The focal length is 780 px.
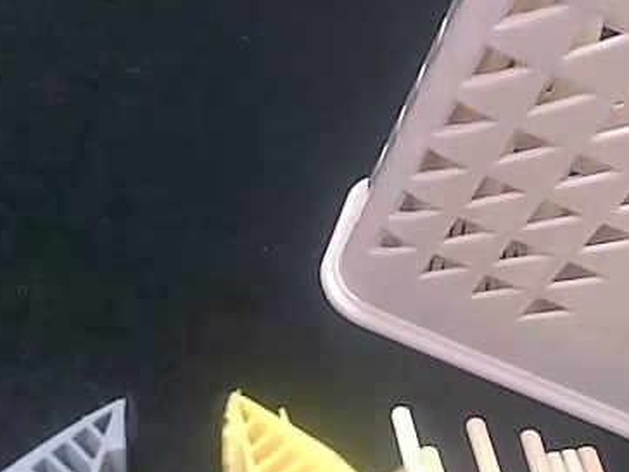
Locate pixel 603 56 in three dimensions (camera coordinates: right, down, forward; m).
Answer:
(0.061, -0.038, 0.180)

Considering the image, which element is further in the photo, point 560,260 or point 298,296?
point 298,296

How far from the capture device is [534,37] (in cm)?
18.1

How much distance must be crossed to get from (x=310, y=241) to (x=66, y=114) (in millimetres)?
98

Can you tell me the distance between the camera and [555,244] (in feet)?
0.707

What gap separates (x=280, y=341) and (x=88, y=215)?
75mm

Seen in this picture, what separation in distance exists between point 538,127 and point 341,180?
0.111 metres

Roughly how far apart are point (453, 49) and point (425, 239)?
0.183ft

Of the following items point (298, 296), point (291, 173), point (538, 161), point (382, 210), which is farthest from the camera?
point (291, 173)

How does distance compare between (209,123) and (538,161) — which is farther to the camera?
(209,123)

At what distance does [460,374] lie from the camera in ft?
0.826

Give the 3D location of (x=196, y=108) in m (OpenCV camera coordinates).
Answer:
(-0.045, -0.049, 0.300)

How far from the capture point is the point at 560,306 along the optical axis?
0.752ft

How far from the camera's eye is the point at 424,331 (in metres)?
0.249

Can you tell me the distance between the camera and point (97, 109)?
284 millimetres

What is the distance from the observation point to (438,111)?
0.203 metres

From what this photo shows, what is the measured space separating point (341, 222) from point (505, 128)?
0.290 ft

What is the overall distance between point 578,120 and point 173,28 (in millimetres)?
192

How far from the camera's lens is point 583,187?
0.202m

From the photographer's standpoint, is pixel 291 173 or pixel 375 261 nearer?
pixel 375 261

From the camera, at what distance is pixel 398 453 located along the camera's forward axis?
225mm

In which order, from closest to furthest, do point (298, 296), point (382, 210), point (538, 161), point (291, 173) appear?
point (538, 161) → point (382, 210) → point (298, 296) → point (291, 173)

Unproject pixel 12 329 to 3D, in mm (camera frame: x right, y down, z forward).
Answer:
(-85, 26, 213)
